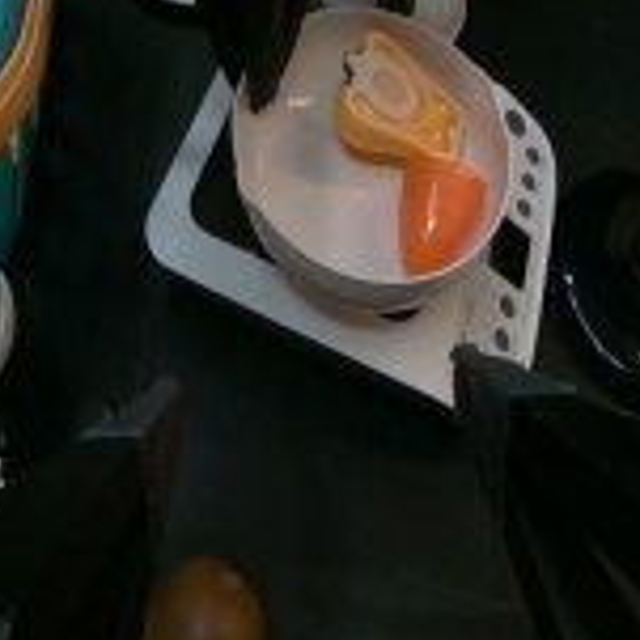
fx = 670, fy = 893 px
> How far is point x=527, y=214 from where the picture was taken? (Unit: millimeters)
Approximately 337mm.
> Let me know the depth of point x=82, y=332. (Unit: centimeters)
Approximately 30.6cm.
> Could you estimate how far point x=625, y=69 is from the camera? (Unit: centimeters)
Approximately 43.3cm.
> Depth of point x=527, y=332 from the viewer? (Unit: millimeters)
Approximately 309mm.
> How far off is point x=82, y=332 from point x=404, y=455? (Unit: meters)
Approximately 0.154m.
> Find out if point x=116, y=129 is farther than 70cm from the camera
No.
